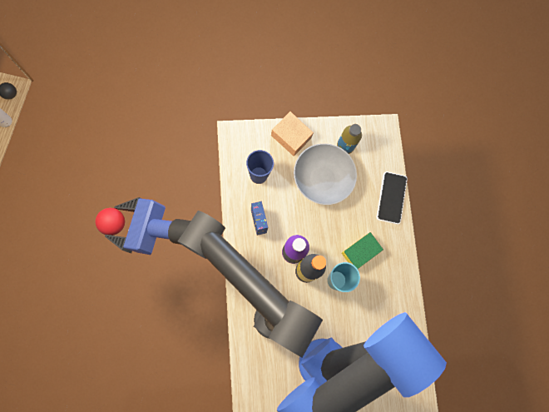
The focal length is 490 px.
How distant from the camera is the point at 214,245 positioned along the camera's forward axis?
100.9cm

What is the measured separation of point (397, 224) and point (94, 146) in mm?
1300

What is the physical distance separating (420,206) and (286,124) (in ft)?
3.123

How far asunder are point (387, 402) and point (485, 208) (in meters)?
1.143

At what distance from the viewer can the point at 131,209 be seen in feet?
3.793

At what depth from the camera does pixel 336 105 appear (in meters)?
2.128

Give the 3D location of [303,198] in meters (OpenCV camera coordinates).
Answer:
(0.079, -0.021, 1.342)

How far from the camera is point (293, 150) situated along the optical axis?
1.328m

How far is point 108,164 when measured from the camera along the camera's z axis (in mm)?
2010

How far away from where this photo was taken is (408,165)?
2089 millimetres

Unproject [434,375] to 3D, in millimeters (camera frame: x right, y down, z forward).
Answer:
(257, 272, 776)

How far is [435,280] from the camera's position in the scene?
198.7cm

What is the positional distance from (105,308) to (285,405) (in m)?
1.175

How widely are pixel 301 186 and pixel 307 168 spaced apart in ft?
0.194

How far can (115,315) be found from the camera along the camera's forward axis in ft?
6.185

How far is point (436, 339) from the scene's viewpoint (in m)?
1.936

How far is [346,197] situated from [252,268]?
0.424 metres

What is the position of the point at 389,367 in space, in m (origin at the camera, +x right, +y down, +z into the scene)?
(0.188, 0.264, 0.794)
